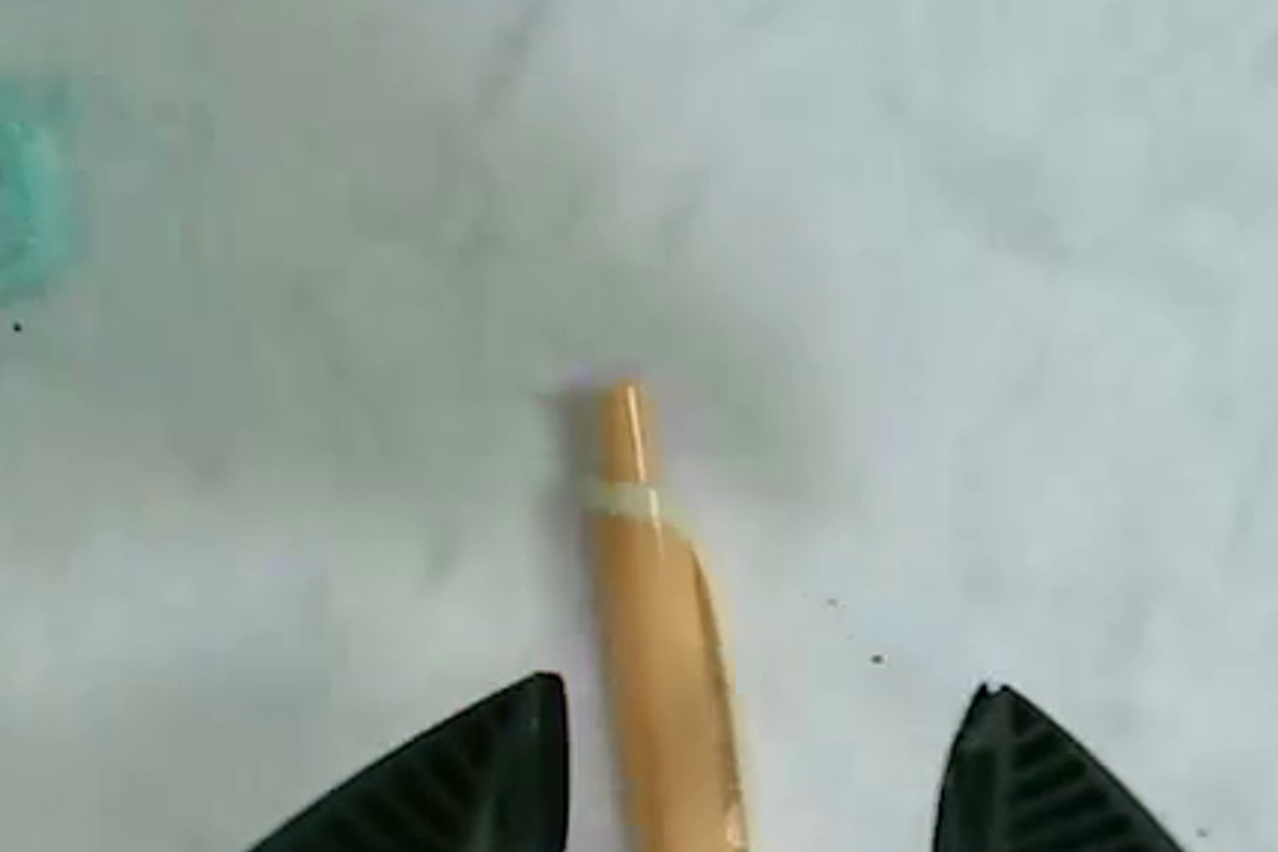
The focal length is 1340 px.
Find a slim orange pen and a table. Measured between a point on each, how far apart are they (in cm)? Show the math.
Slim orange pen: pixel (662, 686), depth ≈ 17.1 cm
Table: pixel (1154, 147), depth ≈ 17.3 cm
Offset across the image ≈ 9.3 cm
Depth offset = 17.3 - 17.1 = 0.2 cm
Total distance = √(offset across the image² + depth offset²) = √(9.3² + 0.2²) = 9.3 cm
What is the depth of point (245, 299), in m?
0.17
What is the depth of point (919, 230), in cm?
17.1
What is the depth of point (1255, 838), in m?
0.19
